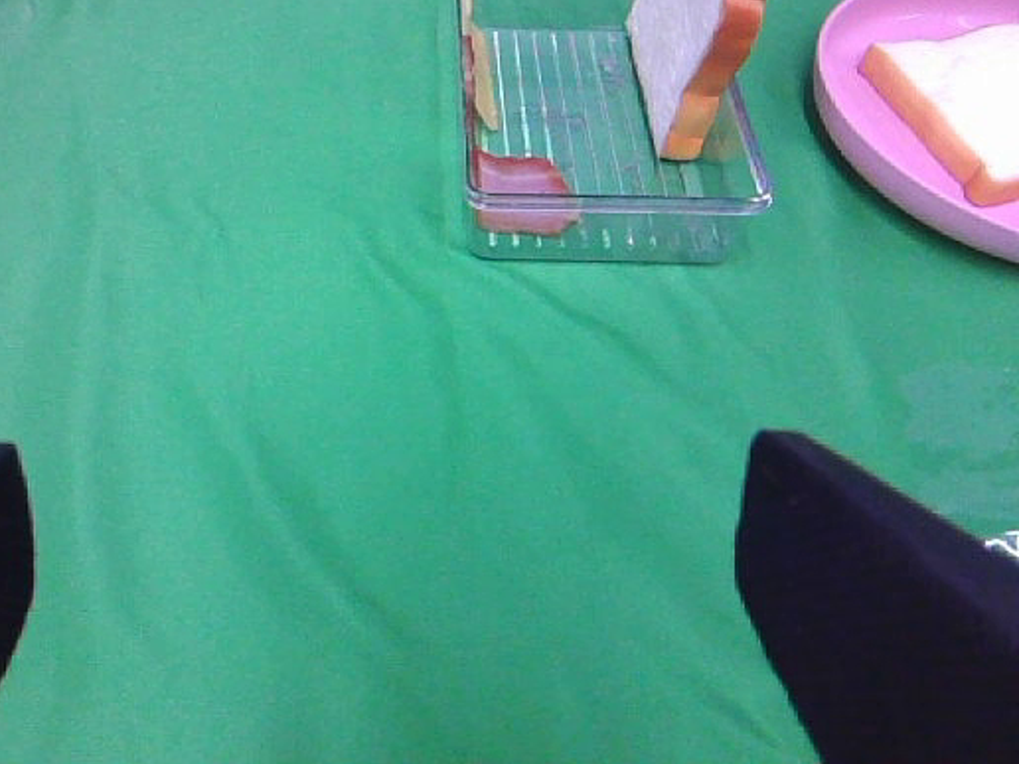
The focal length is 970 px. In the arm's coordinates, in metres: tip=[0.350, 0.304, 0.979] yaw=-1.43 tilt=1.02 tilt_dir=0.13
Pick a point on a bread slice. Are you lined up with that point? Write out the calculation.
Bread slice: at (696, 14)
Going straight down, the gripper lands: below the picture
Error right in the picture ~ 0.156 m
Error up in the picture ~ 0.322 m
Picture right, in the arm's axes = (cos(yaw), sin(yaw)) = (cos(-1.43), sin(-1.43)) = (0.140, -0.990)
Picture up, in the arm's axes = (-sin(yaw), cos(yaw)) = (0.990, 0.140)
Move = error right * picture right + error up * picture up = 0.156 * (0.140, -0.990) + 0.322 * (0.990, 0.140) = (0.341, -0.109) m
Target = tip + move = (0.350, 0.304) + (0.341, -0.109) = (0.691, 0.195) m
Length of the move = sqrt(0.341**2 + (-0.109)**2) = 0.358 m
Lined up (within 0.02 m)? 0.358 >= 0.02, so no
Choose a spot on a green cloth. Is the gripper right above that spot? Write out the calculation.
Green cloth: at (384, 498)
Going straight down, the gripper lands: below the picture
Error right in the picture ~ 0.010 m
Error up in the picture ~ 0.109 m
Picture right, in the arm's axes = (cos(yaw), sin(yaw)) = (cos(-1.43), sin(-1.43)) = (0.140, -0.990)
Picture up, in the arm's axes = (-sin(yaw), cos(yaw)) = (0.990, 0.140)
Move = error right * picture right + error up * picture up = 0.010 * (0.140, -0.990) + 0.109 * (0.990, 0.140) = (0.109, 0.005) m
Target = tip + move = (0.350, 0.304) + (0.109, 0.005) = (0.459, 0.309) m
Length of the move = sqrt(0.109**2 + 0.005**2) = 0.109 m
Lined up (within 0.02 m)? 0.109 >= 0.02, so no
